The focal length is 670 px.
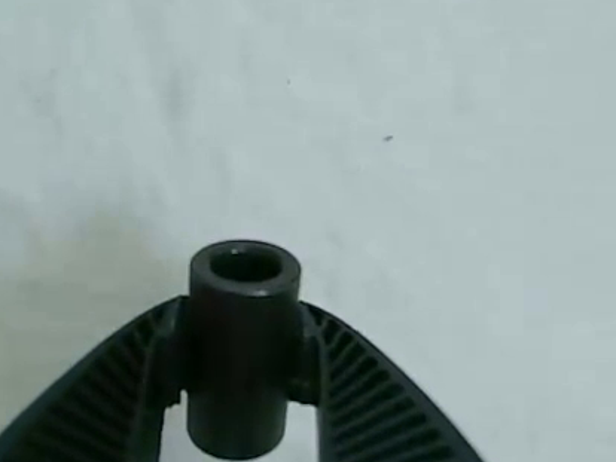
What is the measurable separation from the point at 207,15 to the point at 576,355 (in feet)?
0.405

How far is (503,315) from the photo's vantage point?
0.551 ft

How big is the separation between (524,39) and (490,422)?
9.6 cm

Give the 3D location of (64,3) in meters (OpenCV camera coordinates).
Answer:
(-0.058, -0.054, 0.158)

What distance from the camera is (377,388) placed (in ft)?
0.347

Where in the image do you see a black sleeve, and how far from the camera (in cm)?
(240, 346), 11.5 cm

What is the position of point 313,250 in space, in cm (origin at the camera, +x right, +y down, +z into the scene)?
(0.1, 0.5, 16.2)

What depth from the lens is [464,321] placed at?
0.546ft

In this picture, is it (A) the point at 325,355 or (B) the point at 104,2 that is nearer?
(A) the point at 325,355

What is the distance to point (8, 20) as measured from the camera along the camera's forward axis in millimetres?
156

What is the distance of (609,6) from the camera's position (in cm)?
17.7

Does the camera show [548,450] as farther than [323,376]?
Yes

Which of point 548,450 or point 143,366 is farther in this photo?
point 548,450

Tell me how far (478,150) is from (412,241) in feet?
0.093

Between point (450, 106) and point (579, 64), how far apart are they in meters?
0.036

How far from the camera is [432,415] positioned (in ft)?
0.328

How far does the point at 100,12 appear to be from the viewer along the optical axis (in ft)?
0.521

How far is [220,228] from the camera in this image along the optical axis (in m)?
0.159
